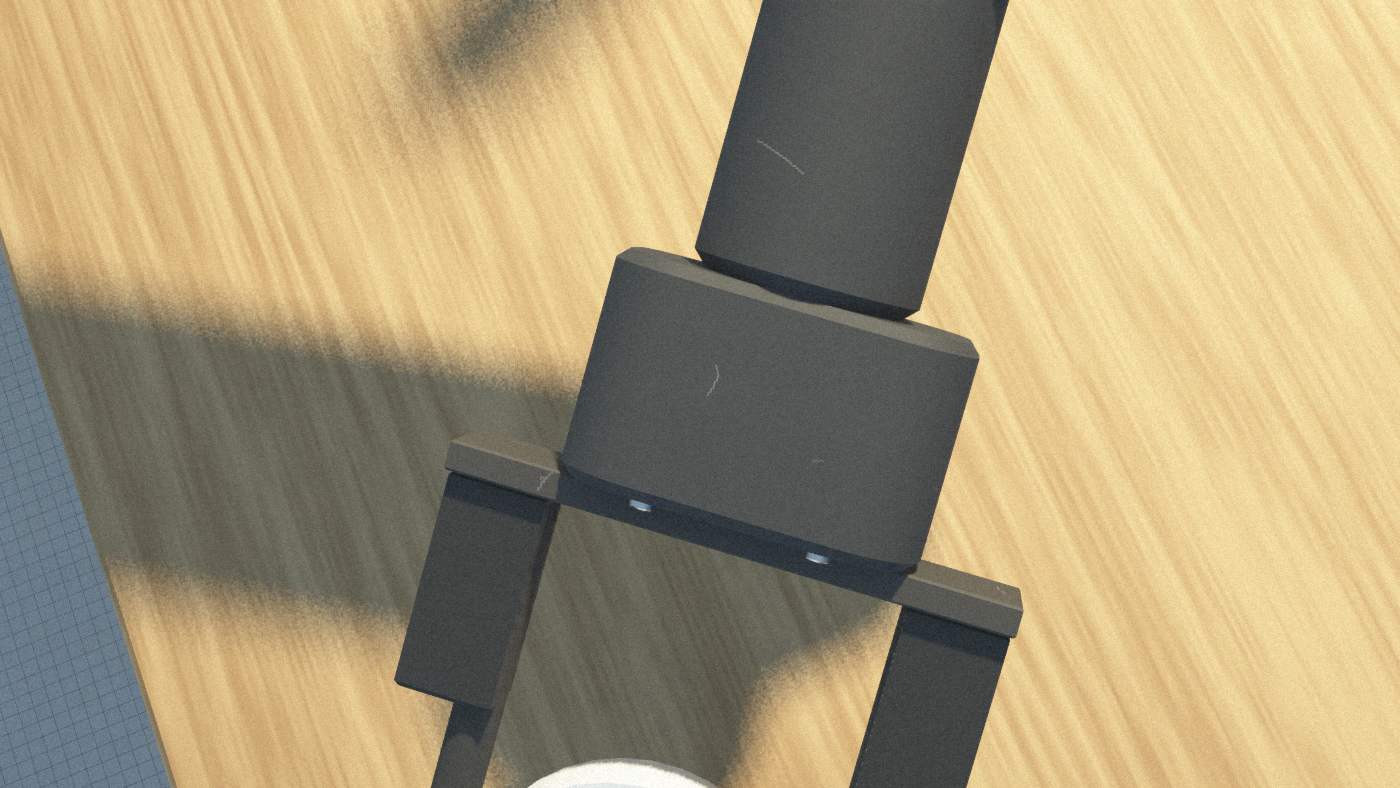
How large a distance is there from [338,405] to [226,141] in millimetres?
86

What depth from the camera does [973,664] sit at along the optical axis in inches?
14.74

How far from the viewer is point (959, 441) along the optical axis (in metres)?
0.52

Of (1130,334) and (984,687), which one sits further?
(1130,334)

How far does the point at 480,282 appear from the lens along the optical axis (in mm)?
540

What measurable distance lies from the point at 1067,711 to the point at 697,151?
0.18 m

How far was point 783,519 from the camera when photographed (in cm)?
36.4

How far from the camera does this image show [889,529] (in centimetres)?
36.4

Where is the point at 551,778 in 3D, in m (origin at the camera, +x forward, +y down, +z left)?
(0.400, 0.076, 0.029)

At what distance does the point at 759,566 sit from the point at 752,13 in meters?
0.16

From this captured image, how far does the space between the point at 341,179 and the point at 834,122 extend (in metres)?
0.23

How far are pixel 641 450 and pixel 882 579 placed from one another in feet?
0.17

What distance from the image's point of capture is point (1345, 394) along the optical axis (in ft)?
1.70

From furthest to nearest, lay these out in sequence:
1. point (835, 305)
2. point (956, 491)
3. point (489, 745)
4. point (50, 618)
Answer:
point (50, 618)
point (956, 491)
point (489, 745)
point (835, 305)

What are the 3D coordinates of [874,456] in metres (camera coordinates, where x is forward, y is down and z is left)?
(0.361, 0.011, -0.031)

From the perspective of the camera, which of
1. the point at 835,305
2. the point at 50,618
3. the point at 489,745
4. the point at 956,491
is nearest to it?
the point at 835,305

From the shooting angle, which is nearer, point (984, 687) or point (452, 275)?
point (984, 687)

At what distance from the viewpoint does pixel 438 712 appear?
0.50m

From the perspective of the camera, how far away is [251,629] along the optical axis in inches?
20.16

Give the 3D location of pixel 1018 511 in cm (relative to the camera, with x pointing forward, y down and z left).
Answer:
(51.2, 3.0, -8.1)

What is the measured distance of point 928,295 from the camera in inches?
20.95

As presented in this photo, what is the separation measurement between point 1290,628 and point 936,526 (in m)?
0.09
